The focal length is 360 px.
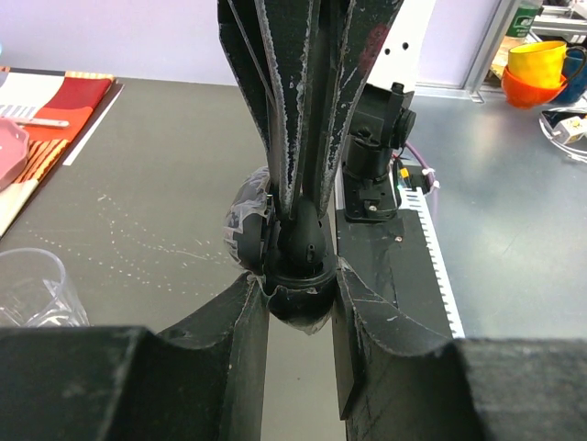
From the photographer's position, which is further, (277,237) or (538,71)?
(538,71)

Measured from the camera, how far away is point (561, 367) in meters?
0.031

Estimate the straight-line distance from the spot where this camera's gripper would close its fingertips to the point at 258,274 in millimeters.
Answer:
38

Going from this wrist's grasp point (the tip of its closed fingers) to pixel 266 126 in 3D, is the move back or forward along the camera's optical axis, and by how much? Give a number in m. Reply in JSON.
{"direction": "back", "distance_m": 0.020}

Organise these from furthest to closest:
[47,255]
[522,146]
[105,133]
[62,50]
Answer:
[62,50] → [522,146] → [105,133] → [47,255]

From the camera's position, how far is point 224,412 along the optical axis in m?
0.062

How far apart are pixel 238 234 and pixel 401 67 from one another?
35.2 centimetres

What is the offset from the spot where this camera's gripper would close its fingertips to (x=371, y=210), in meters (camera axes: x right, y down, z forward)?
(0.095, -0.032, 0.316)

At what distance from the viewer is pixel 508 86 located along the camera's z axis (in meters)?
0.696

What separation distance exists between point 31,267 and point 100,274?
0.284 feet

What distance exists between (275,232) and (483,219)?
45.8 cm

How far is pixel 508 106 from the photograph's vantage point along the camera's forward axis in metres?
0.717

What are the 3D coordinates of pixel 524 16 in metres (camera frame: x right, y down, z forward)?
(0.469, -0.423, 0.736)

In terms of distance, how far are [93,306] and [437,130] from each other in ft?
1.938

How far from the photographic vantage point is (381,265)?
429 mm

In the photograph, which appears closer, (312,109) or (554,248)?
(312,109)

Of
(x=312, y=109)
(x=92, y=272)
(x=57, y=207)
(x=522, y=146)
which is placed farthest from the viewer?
(x=522, y=146)

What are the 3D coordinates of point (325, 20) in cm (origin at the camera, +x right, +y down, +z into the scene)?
(0.7, -5.1, 9.1)

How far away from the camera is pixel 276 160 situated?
0.119 m

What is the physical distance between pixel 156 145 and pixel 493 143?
56.9 cm

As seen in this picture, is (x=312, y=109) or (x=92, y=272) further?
(x=92, y=272)

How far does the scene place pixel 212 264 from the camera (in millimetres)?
416

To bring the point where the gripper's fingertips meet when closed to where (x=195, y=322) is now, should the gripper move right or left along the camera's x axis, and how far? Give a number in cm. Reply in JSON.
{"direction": "left", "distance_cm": 2.5}

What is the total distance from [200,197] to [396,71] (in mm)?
291

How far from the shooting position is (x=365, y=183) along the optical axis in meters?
0.503

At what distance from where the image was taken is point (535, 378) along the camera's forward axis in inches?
1.20

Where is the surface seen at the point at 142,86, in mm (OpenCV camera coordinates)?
(-294, -253, 671)
